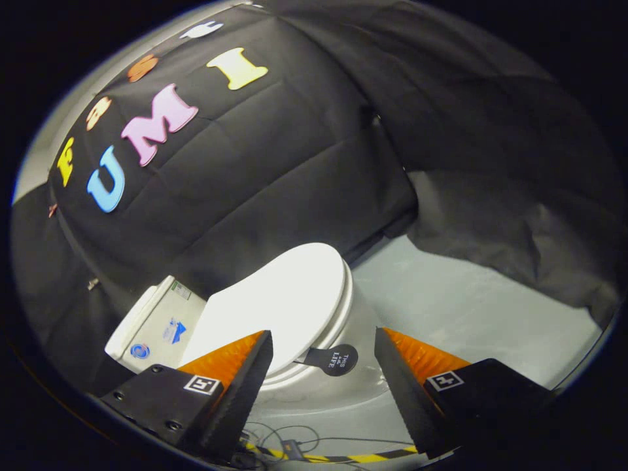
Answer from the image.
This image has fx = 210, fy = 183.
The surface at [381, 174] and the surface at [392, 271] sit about 56 centimetres from each other.
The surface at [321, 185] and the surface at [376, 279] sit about 61 centimetres from each other.
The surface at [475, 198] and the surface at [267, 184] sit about 82 centimetres from each other.
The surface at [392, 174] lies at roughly 90 centimetres from the camera.
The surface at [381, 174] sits 89 centimetres from the camera.
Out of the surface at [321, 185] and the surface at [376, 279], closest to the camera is the surface at [321, 185].
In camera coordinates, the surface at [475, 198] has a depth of 58 centimetres.
